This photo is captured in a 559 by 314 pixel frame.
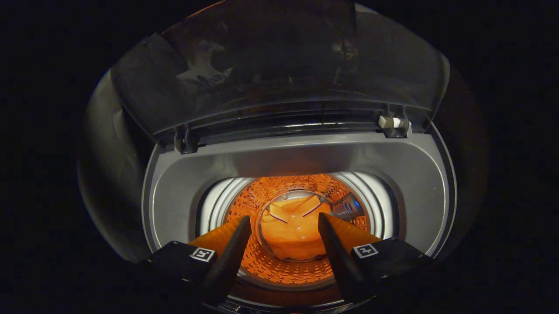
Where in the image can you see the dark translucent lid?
[279,65]

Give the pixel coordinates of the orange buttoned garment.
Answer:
[291,235]

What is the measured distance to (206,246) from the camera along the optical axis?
0.073 m

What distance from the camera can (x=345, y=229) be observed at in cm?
10.4

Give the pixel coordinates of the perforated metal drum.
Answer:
[262,261]

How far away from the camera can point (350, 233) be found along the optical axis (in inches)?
3.74
